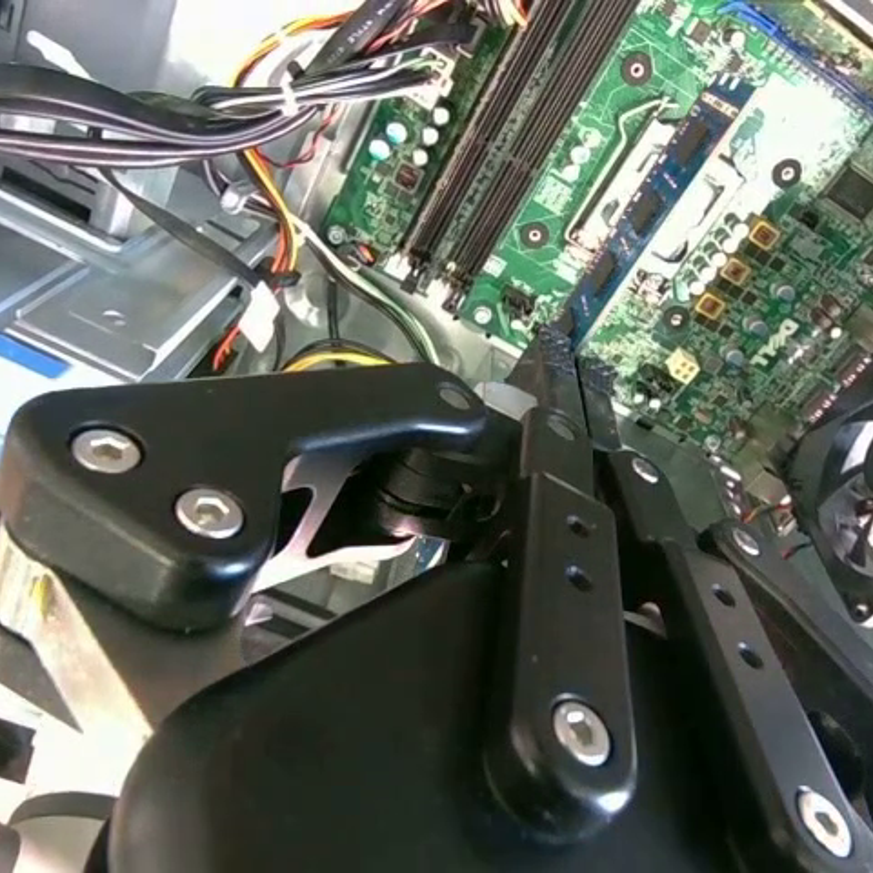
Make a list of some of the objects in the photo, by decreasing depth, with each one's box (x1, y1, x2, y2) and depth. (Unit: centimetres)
1. yellow wire: [284, 351, 387, 373]; 30.6 cm
2. yellow wire: [233, 13, 347, 273]; 26.7 cm

